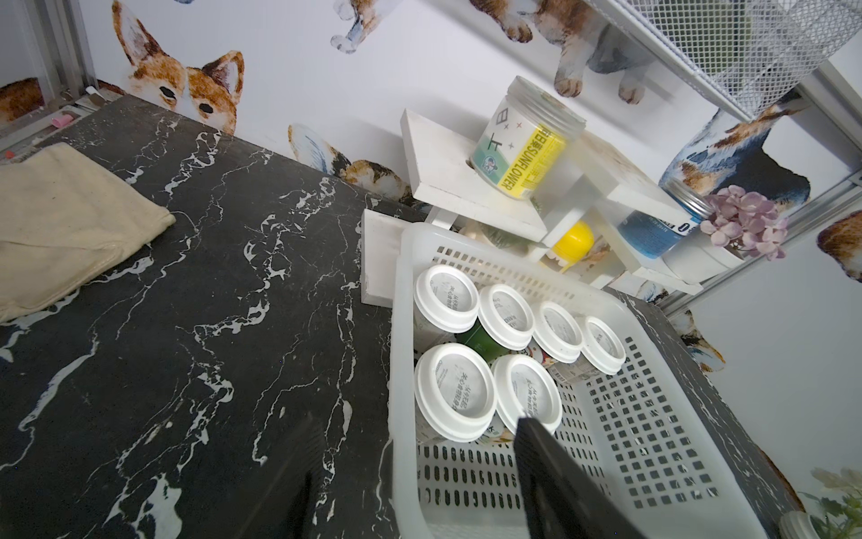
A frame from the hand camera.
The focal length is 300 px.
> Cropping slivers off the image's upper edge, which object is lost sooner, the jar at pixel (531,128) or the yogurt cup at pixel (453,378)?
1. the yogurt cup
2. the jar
2
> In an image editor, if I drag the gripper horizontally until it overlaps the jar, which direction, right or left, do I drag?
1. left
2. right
2
